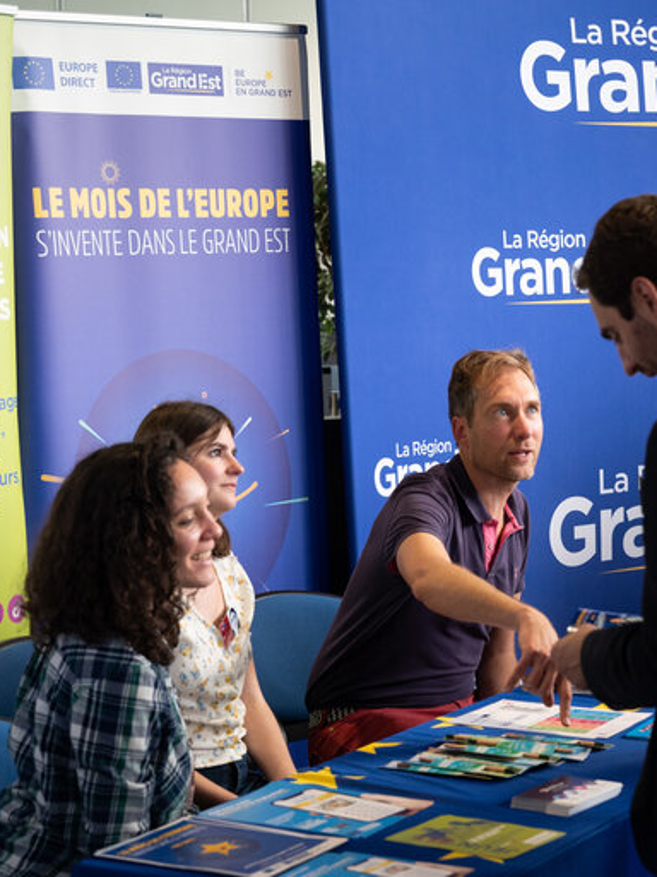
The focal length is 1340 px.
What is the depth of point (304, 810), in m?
2.02
